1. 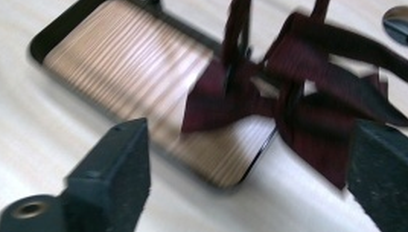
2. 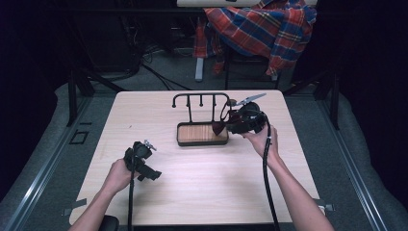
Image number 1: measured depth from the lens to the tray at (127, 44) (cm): 29.0
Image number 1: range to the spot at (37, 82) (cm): 29.1
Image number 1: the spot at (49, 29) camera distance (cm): 28.4
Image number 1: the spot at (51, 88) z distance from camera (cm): 28.7
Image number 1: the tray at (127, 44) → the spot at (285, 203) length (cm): 18.4
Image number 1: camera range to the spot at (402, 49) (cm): 28.2
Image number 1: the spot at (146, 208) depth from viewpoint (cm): 23.8
